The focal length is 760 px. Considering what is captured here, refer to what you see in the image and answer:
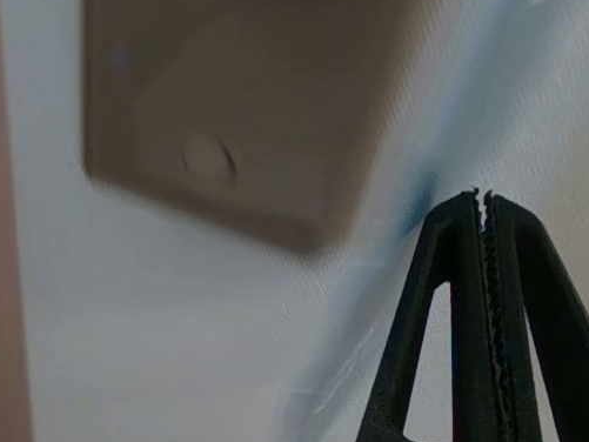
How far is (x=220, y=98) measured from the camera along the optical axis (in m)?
0.208

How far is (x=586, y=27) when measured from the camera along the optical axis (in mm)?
162

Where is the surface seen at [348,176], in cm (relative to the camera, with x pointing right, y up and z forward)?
(1.5, 1.2, 20.7)

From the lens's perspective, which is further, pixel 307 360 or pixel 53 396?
pixel 53 396

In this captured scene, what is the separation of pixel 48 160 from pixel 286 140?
101 mm

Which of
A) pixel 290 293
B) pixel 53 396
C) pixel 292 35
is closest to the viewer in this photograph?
pixel 292 35

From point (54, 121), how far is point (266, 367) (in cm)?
11.0

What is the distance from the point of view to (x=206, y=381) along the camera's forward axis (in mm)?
302

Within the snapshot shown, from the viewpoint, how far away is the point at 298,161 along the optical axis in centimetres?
20.9

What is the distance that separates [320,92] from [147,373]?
16.7 centimetres

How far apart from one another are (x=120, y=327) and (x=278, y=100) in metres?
0.141

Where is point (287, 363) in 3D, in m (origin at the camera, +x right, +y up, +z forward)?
(-0.002, -0.052, 0.276)

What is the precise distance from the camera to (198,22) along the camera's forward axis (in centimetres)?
19.7

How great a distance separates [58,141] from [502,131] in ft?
0.487

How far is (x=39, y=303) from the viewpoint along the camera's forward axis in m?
0.318

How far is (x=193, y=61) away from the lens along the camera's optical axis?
20.5cm

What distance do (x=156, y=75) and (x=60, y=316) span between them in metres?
0.141

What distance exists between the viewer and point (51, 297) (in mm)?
313

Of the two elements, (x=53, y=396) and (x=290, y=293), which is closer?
(x=290, y=293)

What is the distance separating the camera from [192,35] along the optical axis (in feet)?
0.656

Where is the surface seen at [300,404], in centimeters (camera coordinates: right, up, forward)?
(0.3, -7.0, 28.8)

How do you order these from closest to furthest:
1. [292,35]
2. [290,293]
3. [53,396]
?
[292,35]
[290,293]
[53,396]
